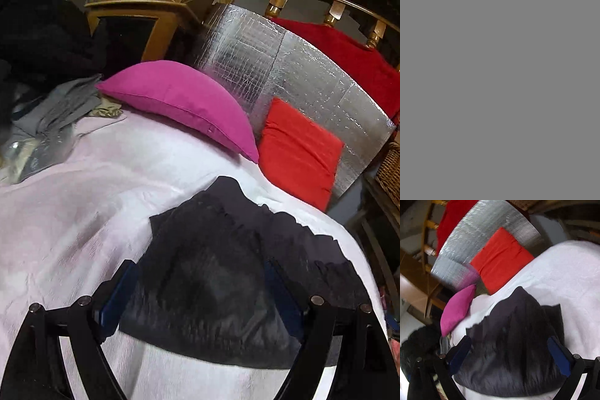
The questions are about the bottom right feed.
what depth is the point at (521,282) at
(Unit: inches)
I'd say 16.6 inches.
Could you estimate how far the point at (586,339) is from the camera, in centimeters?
Looks like 11.6 centimeters.
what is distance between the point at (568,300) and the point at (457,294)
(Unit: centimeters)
Around 71.6 centimeters, point to point.
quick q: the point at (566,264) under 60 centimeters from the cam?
yep
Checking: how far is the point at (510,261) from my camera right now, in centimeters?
56.8 centimeters from the camera.
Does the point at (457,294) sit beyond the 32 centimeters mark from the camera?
yep
